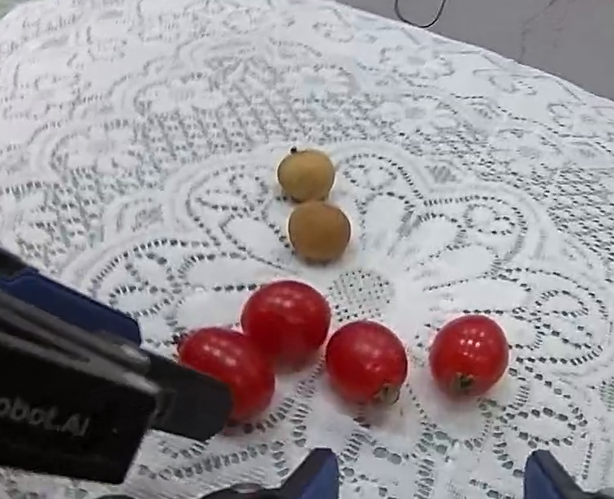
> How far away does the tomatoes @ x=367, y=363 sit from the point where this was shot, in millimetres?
Approximately 205 mm.
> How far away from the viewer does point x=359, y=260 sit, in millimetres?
Approximately 273 mm.
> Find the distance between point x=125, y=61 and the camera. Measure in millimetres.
It's roughly 420 mm from the lens.
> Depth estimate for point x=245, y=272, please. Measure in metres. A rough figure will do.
It's 0.26 m away.
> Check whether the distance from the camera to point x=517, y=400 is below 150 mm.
no
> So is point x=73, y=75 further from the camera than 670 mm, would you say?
no
